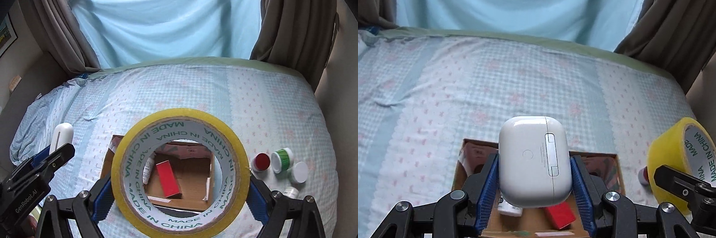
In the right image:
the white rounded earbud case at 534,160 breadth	1.6 inches
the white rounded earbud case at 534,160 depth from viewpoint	4.0 inches
